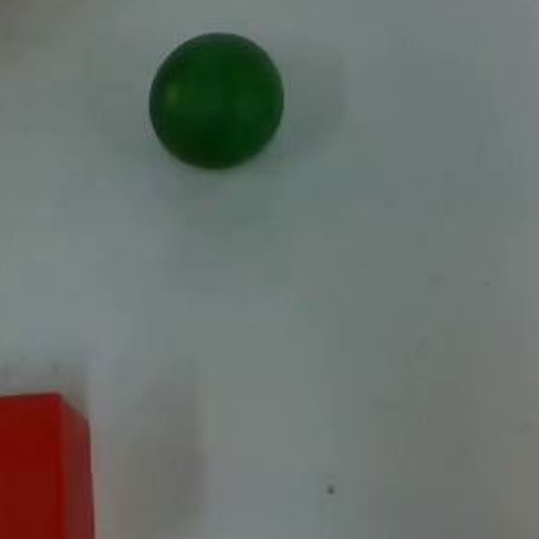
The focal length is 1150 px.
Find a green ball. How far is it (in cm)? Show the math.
Pixel: (216, 91)
Endpoints: (216, 34), (216, 167)
Apparent span = 167 - 34 = 133 px
Actual span ≈ 4.1 cm
Depth = focal length * actual span / apparent span = 1150 * 4.1 / 133 = 35.5 cm
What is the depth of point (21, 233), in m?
0.391
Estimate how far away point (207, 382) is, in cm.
37.2
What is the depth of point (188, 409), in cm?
37.0
